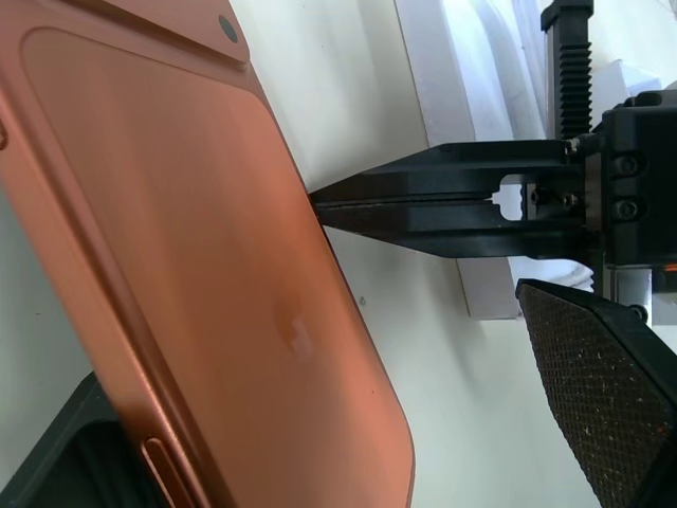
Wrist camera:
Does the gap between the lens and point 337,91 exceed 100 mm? yes
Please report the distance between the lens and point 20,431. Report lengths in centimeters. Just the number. 8.2
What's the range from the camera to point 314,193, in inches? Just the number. 4.8
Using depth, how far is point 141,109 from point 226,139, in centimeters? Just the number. 2.4
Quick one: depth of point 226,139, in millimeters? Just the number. 93
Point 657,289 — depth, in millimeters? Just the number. 108
